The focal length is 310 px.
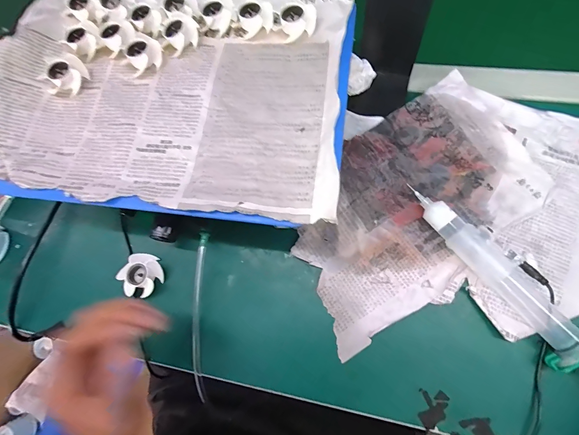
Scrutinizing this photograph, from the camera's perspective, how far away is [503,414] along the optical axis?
27.3 centimetres

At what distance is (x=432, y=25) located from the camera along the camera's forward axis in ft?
1.68

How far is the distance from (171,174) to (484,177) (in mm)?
318

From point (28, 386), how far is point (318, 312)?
827 millimetres

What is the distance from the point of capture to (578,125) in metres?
0.33

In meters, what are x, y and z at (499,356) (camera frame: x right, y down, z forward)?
(0.189, 0.124, 0.284)

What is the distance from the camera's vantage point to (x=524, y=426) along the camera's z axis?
0.881 feet

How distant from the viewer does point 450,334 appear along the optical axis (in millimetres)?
294

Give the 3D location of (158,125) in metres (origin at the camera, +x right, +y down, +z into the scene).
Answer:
(-0.126, -0.089, 0.290)

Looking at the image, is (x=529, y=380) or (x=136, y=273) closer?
(x=529, y=380)

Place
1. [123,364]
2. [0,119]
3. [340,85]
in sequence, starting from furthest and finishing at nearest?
[0,119] → [340,85] → [123,364]

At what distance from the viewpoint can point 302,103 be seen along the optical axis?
11.04 inches

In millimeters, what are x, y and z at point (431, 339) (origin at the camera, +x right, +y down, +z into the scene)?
(134, 113, 295)

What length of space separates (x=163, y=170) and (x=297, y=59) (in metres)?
0.17

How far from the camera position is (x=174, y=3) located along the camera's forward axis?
31.4 centimetres

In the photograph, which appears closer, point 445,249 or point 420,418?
point 420,418

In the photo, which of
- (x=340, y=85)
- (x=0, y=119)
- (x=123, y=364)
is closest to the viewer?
(x=123, y=364)

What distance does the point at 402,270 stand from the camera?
12.16 inches

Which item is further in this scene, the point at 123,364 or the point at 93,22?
the point at 93,22

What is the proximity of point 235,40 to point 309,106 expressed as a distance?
0.388 feet

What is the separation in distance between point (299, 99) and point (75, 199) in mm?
220

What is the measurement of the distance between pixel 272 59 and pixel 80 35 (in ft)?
0.69

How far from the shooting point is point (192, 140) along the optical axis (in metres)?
0.28
